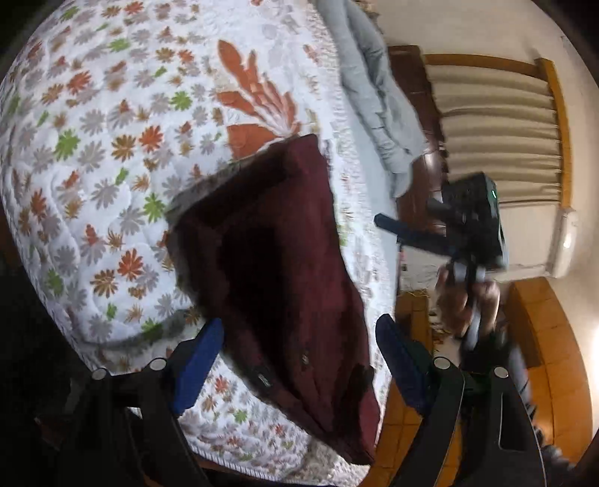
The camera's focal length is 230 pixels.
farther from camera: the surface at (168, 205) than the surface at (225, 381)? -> No.
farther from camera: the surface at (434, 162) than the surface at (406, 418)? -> Yes.
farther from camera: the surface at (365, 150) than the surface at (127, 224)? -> Yes.
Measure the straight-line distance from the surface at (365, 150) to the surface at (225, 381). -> 37.0 inches.
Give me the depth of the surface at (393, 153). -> 44.3 inches.
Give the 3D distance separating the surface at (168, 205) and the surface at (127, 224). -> 1.0 inches.
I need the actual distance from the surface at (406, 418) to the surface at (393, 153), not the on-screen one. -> 69.3 inches.
